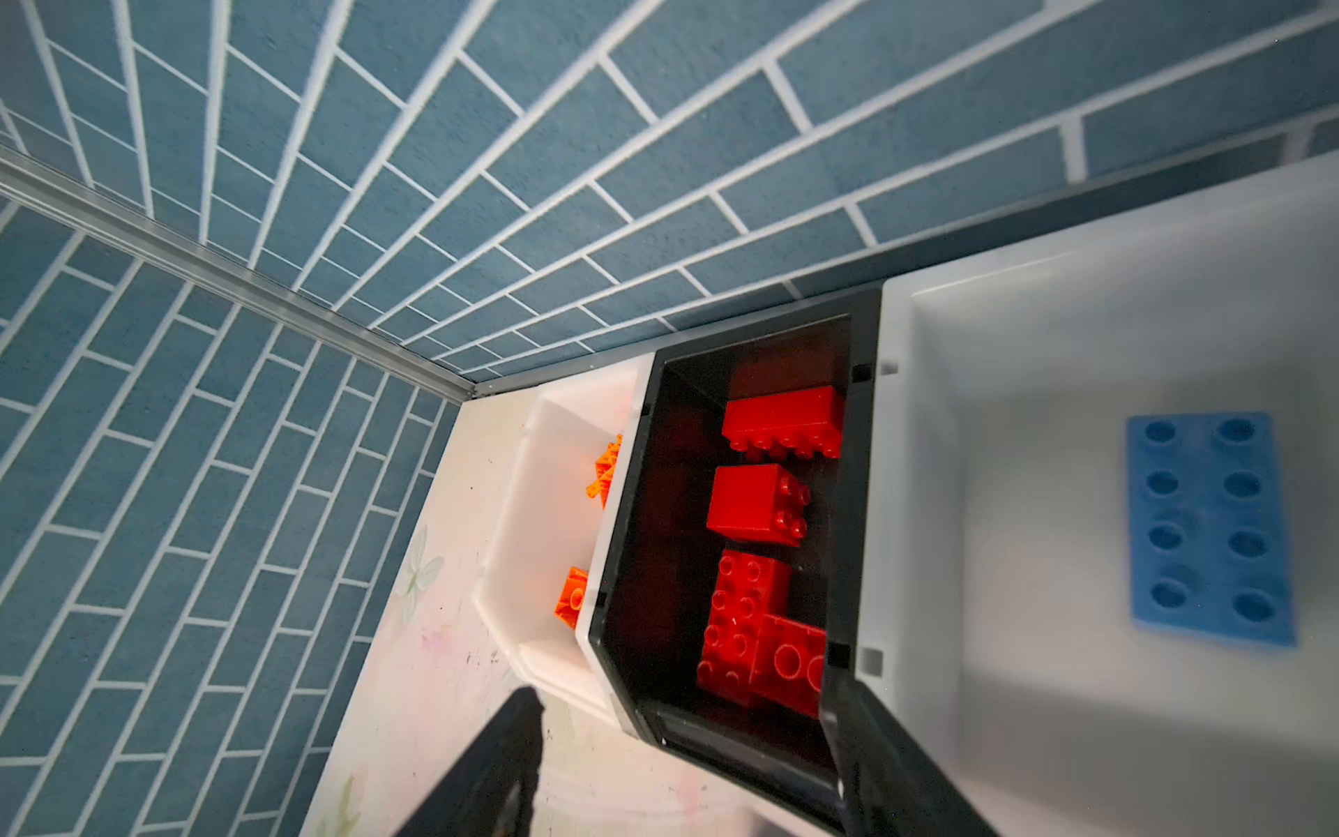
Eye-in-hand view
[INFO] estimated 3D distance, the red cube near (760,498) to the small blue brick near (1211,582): 15 cm
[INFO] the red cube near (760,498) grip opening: 5 cm
